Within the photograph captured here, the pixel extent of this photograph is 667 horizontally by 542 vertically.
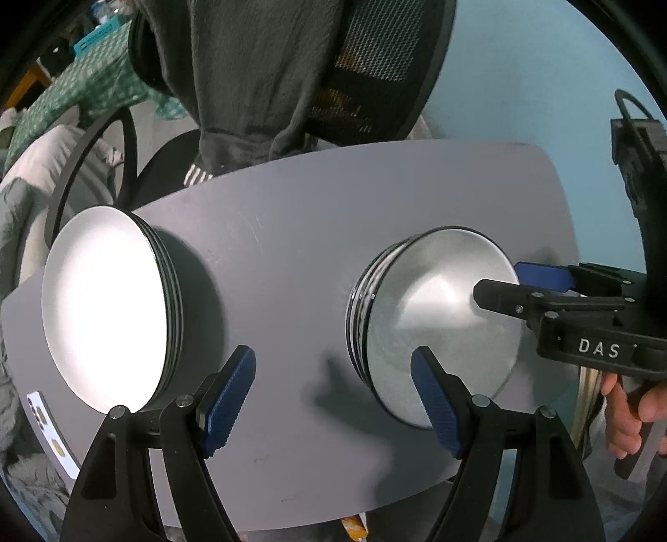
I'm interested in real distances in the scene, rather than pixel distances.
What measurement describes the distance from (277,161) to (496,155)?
0.25 meters

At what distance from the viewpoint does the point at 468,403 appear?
0.221 ft

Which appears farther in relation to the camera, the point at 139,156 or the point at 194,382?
the point at 139,156

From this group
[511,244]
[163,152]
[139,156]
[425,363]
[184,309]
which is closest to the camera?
[425,363]

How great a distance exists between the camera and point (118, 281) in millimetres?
159

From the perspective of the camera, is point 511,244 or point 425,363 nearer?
point 425,363

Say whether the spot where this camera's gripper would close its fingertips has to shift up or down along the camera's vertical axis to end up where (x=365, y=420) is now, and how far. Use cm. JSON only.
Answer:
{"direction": "down", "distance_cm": 9.0}

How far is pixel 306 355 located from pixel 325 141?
0.35 m

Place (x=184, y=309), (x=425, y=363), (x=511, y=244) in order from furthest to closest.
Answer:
(x=511, y=244), (x=184, y=309), (x=425, y=363)

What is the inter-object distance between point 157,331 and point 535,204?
1.345 feet

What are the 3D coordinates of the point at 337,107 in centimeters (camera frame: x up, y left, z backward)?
(23.9, -0.8, -29.5)

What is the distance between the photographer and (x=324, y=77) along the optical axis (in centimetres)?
24.5

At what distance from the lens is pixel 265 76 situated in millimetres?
245

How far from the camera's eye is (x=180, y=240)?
18.5 cm

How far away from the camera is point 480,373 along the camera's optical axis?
0.14m

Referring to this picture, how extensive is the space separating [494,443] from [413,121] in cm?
27.3

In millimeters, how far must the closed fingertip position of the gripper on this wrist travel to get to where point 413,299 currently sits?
68

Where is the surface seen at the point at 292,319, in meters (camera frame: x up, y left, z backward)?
(-0.031, 0.031, -0.197)

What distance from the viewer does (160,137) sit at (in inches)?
31.40

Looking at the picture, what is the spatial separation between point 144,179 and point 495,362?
580mm

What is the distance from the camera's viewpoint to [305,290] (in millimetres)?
198

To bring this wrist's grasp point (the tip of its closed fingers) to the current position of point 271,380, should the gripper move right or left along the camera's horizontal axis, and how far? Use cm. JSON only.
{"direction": "left", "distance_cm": 4.9}

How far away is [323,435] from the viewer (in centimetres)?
19.8

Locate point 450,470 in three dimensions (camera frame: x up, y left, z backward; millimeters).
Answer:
(-218, -136, -207)

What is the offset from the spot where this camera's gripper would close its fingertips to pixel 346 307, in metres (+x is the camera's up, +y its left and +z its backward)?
(0.013, -0.012, -0.071)

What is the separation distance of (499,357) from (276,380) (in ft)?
0.55

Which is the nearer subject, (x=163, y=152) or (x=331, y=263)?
(x=331, y=263)
